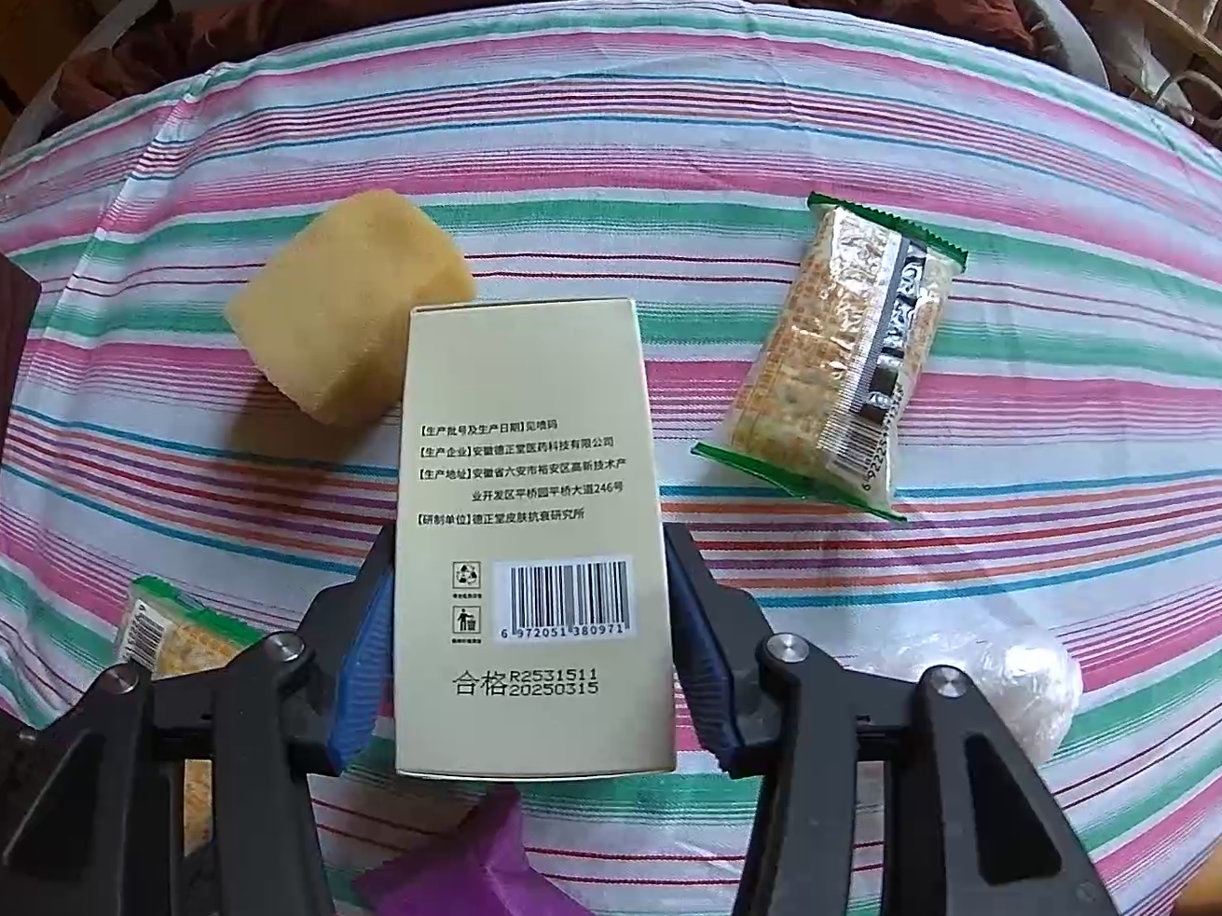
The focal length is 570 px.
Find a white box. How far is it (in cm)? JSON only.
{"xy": [532, 610], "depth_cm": 9.5}
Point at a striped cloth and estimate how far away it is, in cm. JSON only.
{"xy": [532, 164], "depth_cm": 20.9}
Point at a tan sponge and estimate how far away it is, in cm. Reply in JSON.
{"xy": [320, 320], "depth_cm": 15.1}
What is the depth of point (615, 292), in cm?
18.0
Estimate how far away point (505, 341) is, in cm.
11.8
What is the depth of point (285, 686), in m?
0.07
